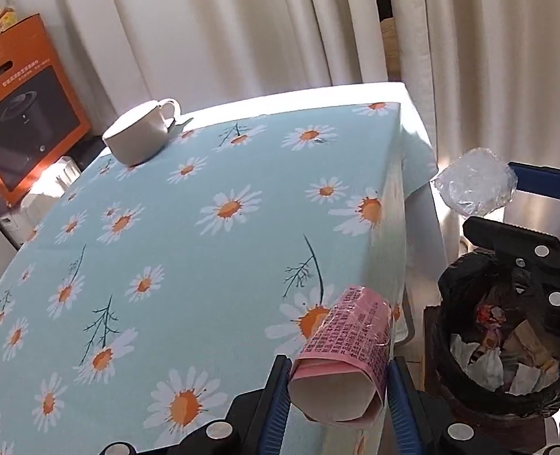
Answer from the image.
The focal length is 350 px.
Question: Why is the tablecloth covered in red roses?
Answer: The tablecloth isn't printed with roses; it has white daisies with orange centers.

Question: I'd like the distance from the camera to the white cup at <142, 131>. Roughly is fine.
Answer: 48 centimeters

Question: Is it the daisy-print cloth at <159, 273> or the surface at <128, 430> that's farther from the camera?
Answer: the daisy-print cloth at <159, 273>

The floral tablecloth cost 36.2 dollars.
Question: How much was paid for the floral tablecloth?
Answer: The floral tablecloth cost 36.2 dollars.

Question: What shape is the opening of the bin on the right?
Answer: The bin's opening is round.

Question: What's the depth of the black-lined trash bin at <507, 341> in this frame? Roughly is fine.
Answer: 48 centimeters

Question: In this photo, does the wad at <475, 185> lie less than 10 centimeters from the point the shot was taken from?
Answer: no

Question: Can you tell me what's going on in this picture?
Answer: A gripper holds a pink patterned item at the edge of a table with a light blue floral cloth and a white mug, while another gripper at the right holds a crumpled clear piece of plastic over a bin lined with a black bag.

